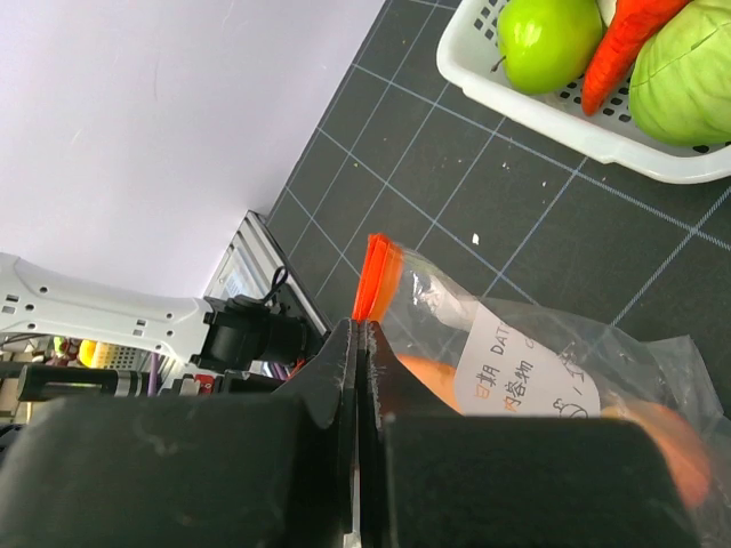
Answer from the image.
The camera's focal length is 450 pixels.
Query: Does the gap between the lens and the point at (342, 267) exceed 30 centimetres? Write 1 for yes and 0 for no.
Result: 1
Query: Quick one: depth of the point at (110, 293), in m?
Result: about 0.434 metres
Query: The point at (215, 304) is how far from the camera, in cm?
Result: about 49.6 centimetres
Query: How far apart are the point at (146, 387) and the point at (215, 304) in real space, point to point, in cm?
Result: about 29.0 centimetres
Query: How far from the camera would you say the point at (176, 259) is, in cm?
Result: about 79.3 centimetres
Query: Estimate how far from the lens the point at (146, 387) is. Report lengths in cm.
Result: about 68.3 centimetres
